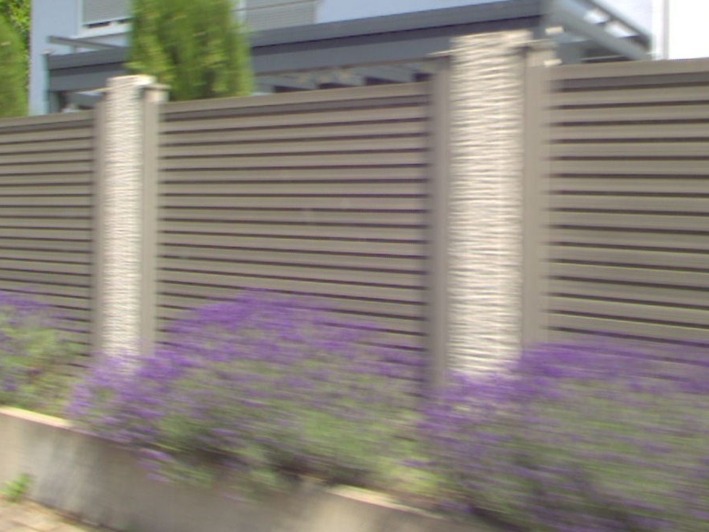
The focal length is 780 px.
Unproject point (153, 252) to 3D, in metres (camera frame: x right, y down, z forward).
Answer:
(-1.12, -0.08, 4.51)

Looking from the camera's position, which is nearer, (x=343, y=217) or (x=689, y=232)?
(x=689, y=232)

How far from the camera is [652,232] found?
2879mm

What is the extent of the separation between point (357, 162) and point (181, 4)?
183 cm

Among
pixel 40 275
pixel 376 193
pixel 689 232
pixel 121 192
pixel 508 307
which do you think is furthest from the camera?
pixel 40 275

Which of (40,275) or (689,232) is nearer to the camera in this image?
(689,232)

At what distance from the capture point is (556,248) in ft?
10.2

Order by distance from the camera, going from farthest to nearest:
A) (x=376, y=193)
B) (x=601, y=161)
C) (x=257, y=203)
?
(x=257, y=203) > (x=376, y=193) > (x=601, y=161)

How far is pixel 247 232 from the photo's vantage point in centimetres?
410

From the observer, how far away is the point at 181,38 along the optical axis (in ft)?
15.5

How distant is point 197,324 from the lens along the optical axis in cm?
415

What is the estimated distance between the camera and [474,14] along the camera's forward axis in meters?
5.04

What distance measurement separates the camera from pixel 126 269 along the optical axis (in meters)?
4.61

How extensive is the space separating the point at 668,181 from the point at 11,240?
4.21m

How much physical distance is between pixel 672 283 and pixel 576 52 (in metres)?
5.40

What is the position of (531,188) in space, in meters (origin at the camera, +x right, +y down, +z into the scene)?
(0.72, -0.30, 3.12)

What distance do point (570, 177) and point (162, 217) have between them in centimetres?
237

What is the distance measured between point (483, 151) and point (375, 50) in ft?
8.11

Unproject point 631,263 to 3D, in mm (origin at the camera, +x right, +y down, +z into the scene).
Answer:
(1063, -7, 2920)

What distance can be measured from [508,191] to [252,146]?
1.46 metres

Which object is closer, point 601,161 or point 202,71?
point 601,161

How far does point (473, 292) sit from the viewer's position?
3285 millimetres

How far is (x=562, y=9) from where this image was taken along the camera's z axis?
503cm
